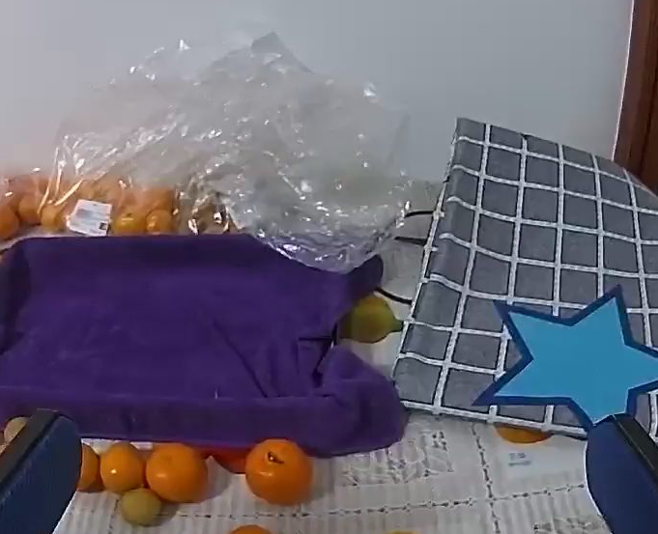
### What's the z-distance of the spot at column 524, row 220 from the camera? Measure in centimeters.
52.7

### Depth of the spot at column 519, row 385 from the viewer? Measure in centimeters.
40.6

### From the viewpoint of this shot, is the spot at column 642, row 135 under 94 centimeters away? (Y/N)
Y.

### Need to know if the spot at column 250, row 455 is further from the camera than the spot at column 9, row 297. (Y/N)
N.

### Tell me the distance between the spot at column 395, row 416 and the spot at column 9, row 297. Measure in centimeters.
37.5

